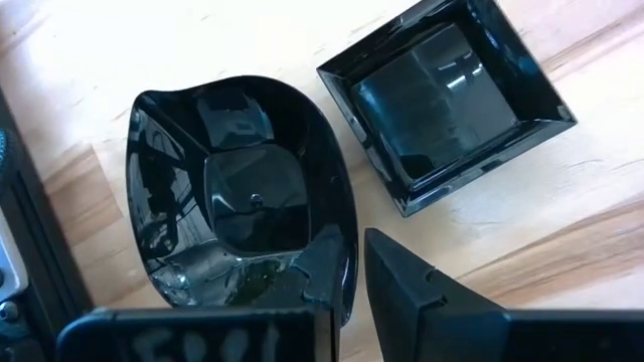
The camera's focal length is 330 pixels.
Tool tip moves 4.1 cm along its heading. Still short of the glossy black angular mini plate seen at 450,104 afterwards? No
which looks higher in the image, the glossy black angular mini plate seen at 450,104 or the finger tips The glossy black angular mini plate seen at 450,104
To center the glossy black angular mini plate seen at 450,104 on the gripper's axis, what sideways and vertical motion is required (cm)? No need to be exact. Right 4 cm, up 4 cm
